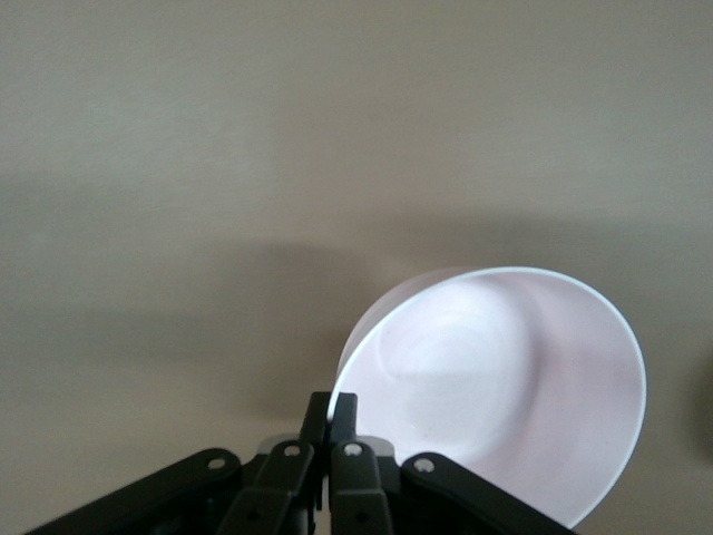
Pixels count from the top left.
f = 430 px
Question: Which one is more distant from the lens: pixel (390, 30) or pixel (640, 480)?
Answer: pixel (640, 480)

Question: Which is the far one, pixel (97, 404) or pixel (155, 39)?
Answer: pixel (97, 404)

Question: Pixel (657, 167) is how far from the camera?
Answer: around 27.4cm

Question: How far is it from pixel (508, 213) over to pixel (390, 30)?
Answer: around 13.1cm

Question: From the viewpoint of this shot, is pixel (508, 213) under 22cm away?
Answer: no

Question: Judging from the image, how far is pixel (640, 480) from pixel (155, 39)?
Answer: around 44.1cm

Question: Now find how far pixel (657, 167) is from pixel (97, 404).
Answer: around 39.8cm

